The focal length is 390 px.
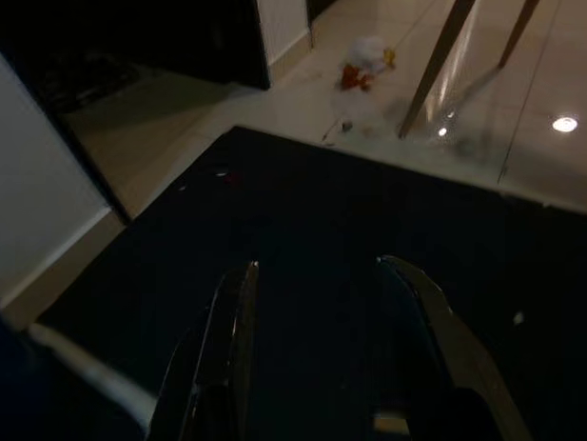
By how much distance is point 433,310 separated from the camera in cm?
8.1

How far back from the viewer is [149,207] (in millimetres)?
1158

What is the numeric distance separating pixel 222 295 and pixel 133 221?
1137 millimetres

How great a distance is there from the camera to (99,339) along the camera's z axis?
34.95 inches

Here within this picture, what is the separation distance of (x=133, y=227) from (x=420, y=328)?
1.136 metres

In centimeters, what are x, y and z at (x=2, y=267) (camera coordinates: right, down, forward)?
(-65.5, 10.5, 86.0)

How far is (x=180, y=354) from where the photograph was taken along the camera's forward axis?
76 millimetres

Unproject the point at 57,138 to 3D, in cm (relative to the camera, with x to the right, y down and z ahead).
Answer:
(-54.5, -18.9, 88.1)

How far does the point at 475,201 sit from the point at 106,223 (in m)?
1.012

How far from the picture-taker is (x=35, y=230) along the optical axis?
89.7 centimetres

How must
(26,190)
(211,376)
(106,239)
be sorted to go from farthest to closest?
(106,239), (26,190), (211,376)

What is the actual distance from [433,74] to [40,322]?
1.224m

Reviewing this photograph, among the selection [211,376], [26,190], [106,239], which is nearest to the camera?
[211,376]

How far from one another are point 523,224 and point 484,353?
3.556 ft

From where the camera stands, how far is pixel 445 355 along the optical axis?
0.071m

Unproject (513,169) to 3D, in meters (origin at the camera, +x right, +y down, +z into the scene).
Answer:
(0.653, -0.153, 1.154)

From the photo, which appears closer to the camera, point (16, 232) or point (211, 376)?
point (211, 376)

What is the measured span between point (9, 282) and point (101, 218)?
0.821ft

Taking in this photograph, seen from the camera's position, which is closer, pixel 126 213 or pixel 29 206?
pixel 29 206

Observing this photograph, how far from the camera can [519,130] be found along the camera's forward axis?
127.1cm

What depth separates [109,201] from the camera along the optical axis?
3.404 ft

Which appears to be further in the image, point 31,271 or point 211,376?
point 31,271

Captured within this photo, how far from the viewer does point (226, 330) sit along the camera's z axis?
78mm
